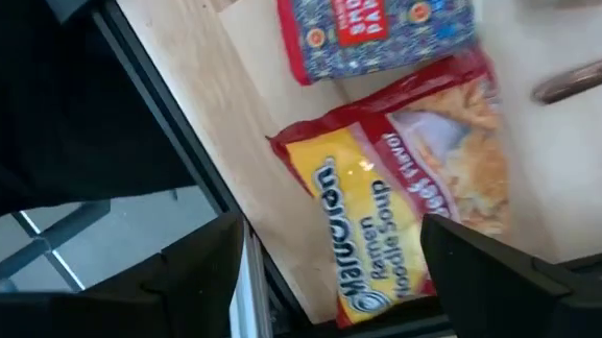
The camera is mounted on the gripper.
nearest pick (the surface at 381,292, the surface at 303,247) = surface at 381,292
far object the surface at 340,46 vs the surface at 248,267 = surface at 248,267
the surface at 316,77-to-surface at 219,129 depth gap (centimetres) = 6.8
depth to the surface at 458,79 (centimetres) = 16.5
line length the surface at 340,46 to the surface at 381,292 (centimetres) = 12.5
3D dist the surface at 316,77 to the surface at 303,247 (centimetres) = 13.4
